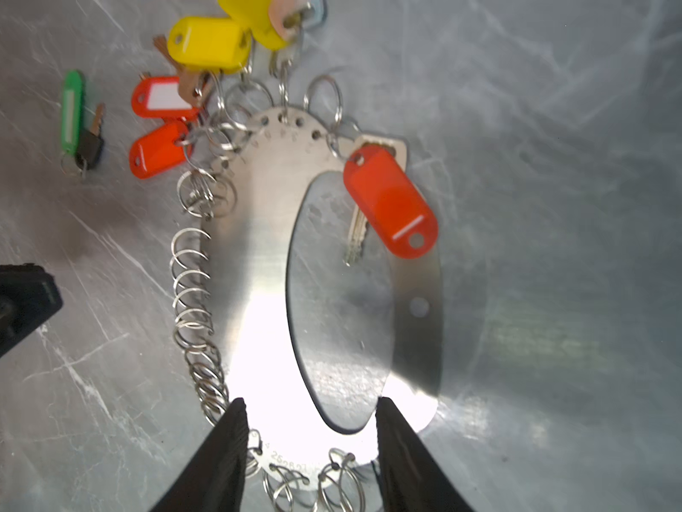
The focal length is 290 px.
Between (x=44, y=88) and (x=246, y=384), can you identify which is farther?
(x=44, y=88)

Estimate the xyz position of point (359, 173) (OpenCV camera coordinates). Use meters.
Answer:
(0.007, -0.033, 0.121)

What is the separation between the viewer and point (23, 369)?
0.209 m

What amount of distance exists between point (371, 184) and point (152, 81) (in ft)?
0.442

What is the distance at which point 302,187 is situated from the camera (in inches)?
5.27

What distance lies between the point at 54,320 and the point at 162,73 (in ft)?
0.610

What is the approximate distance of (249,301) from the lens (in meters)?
0.147

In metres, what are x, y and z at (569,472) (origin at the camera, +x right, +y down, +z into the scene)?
(0.084, 0.075, 0.119)

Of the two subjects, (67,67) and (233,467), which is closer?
(233,467)

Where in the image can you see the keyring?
(266, 274)

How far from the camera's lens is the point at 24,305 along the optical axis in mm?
98

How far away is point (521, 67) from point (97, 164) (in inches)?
8.99

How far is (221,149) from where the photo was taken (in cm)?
14.4

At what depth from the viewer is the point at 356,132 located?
126 millimetres

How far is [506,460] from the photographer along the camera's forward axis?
4.90 inches

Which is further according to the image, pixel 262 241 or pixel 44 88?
pixel 44 88

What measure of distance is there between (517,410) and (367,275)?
2.95 inches

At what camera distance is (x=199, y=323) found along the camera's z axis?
0.155m
